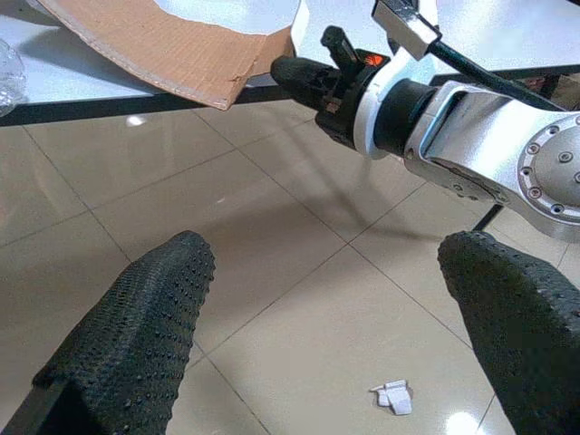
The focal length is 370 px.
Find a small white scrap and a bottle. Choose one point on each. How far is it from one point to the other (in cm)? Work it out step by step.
Small white scrap: pixel (393, 393), depth ≈ 79.1 cm
Bottle: pixel (13, 79), depth ≈ 22.3 cm
Gap in the image plane ≈ 59.9 cm
Depth gap = 79.1 − 22.3 = 56.8 cm
Straight-line distance = √(gap in the image plane² + depth gap²) = √(59.9² + 56.8²) = 82.5 cm
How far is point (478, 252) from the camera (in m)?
0.086
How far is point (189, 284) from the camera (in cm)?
8.6
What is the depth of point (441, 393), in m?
0.819
